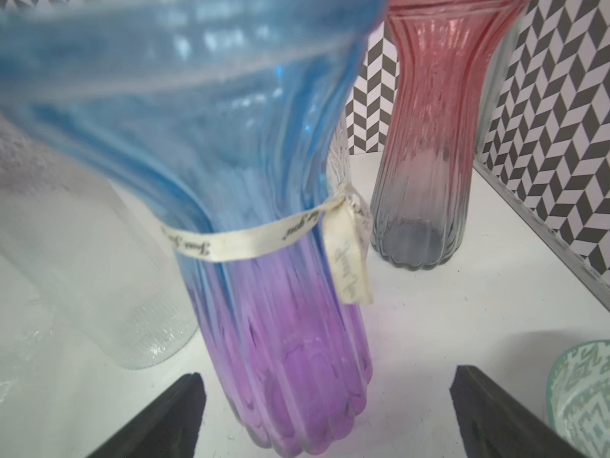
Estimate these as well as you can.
The sideways correction needed to align the end effector with the vase at (447, 35) is 0.085 m right.
To be level with the vase at (447, 35), the gripper must still advance 0.136 m.
In gripper coordinates, the vertical delta from the gripper's pointing axis to the vase at (447, 35) is 0.121 m up.
